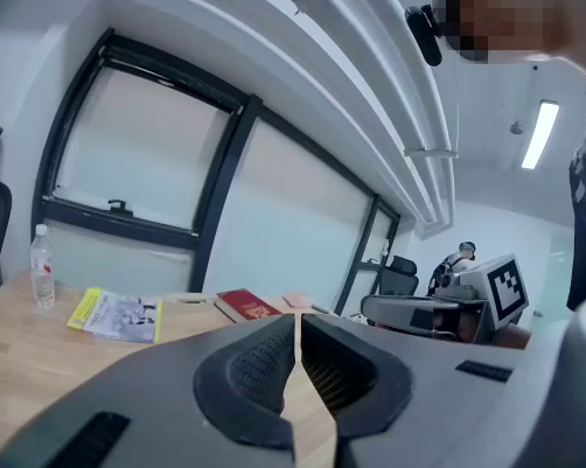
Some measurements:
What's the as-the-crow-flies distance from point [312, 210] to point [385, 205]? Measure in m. Roughly 1.27 m.
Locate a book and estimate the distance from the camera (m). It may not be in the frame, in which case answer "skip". [246, 306], 0.66 m
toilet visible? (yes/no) no
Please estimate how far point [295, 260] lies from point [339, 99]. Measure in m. About 1.21 m apart.
